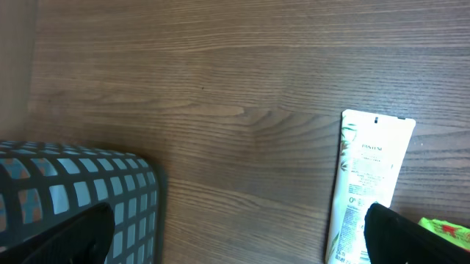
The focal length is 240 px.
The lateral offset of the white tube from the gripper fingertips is 17 centimeters to the right.
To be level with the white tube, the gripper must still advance 18 centimeters.
